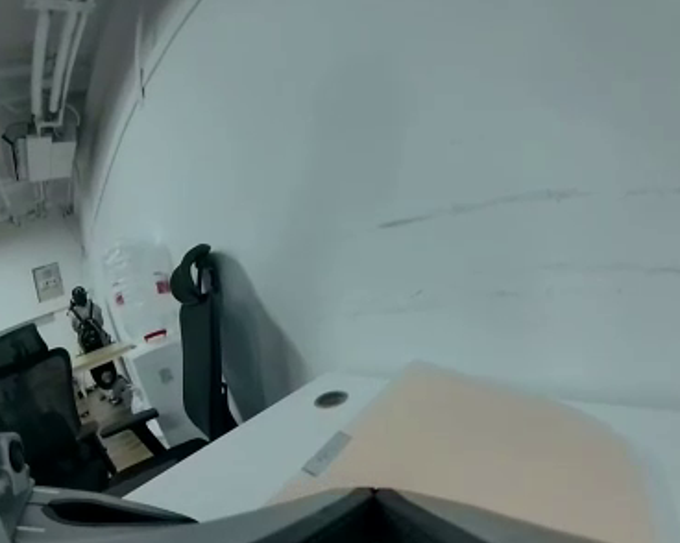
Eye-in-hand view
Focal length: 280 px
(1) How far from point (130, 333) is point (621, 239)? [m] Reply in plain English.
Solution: It comes to 1.650 meters.
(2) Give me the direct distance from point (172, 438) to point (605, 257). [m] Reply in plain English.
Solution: I get 1.599 meters.
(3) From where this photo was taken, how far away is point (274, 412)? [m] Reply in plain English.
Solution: Roughly 0.496 meters from the viewpoint.
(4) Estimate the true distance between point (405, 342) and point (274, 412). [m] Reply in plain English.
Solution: They're about 0.297 meters apart.
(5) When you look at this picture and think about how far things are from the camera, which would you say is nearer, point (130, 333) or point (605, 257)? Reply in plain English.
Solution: Looks like point (605, 257).
